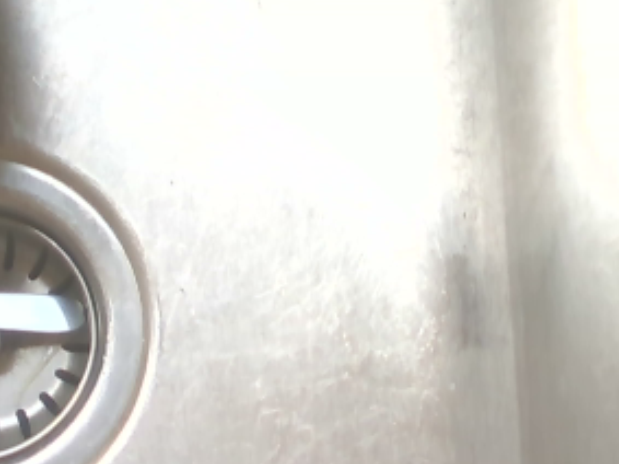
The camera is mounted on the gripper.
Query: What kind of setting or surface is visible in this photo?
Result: The photo shows the inside of a scratched stainless steel sink.
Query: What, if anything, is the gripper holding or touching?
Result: No gripper is clearly visible in the photo, and nothing is seen being held.
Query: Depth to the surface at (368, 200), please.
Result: 40.7 cm.
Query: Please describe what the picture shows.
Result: The picture shows a brightly lit, scratched metal sink basin, with a round slotted drain strainer bearing a pale bar partly visible at the left edge.
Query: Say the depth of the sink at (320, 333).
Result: 40.2 cm.
